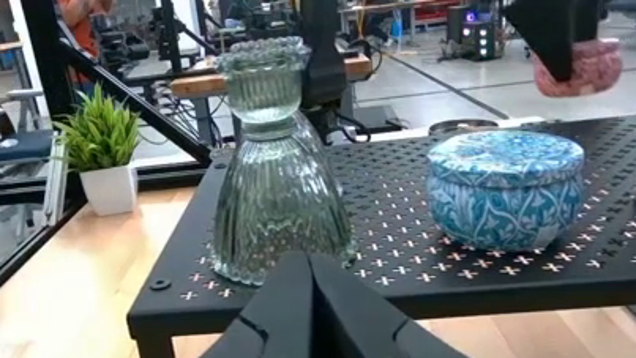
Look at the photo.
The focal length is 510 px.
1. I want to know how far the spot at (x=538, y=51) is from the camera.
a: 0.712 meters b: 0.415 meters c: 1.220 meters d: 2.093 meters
b: 0.415 meters
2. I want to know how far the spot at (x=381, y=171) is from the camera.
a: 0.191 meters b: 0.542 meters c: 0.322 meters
c: 0.322 meters
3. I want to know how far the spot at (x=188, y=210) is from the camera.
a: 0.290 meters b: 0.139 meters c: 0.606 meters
a: 0.290 meters
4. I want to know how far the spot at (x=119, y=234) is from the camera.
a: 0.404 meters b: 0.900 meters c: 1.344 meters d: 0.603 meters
d: 0.603 meters
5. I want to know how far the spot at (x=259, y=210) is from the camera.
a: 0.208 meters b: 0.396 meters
a: 0.208 meters
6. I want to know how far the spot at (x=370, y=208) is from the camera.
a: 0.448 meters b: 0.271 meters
b: 0.271 meters
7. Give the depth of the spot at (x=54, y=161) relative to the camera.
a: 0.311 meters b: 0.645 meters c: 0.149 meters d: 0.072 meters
b: 0.645 meters
